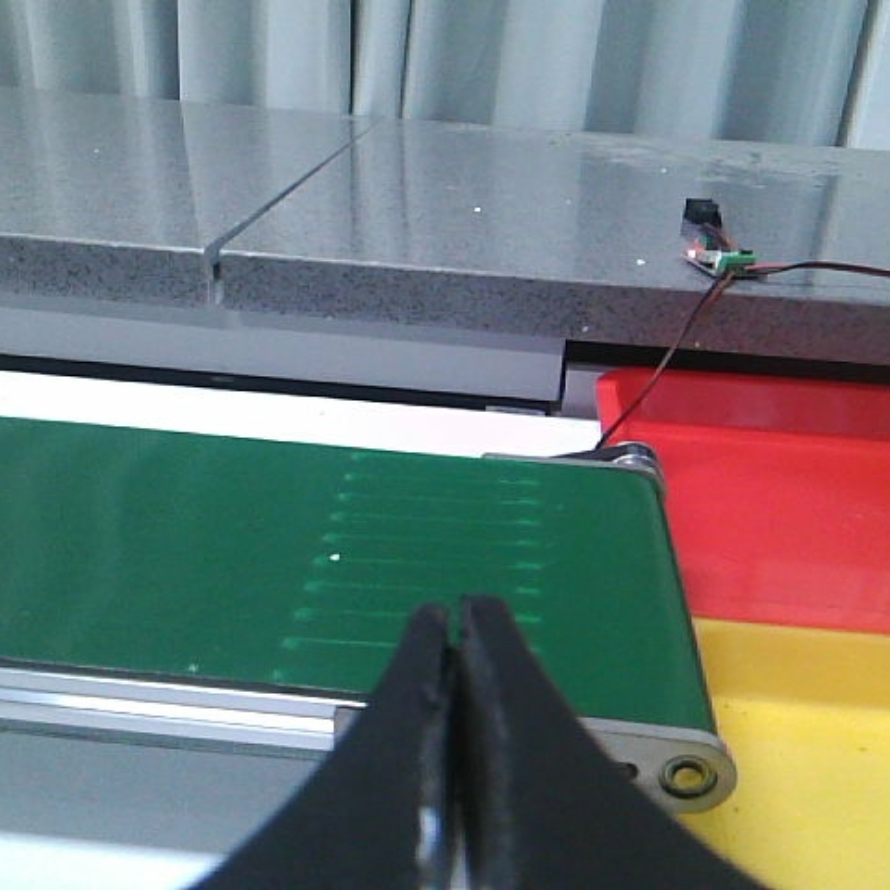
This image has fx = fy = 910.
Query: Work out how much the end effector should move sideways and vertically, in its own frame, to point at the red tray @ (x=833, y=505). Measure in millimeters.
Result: 208 mm right and 151 mm down
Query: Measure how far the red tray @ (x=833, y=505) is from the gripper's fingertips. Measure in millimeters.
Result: 449 mm
